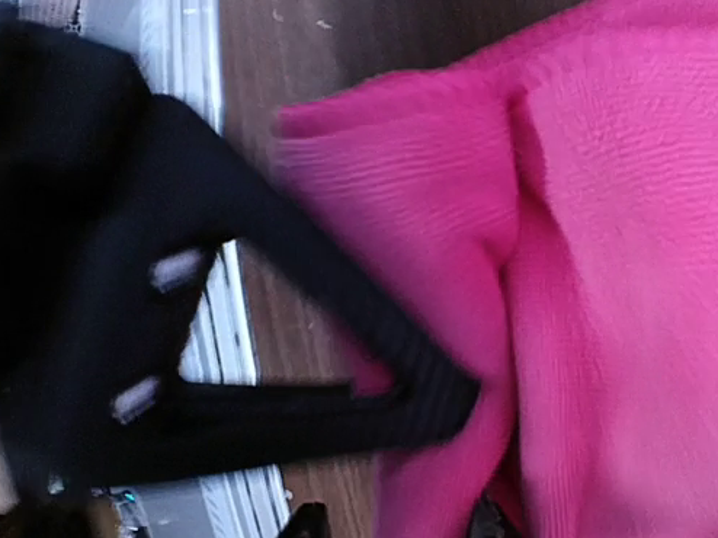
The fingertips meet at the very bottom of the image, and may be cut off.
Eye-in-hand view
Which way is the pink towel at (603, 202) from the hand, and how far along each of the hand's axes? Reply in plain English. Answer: Move the gripper 0.043 metres right, 0.060 metres up and 0.030 metres forward.
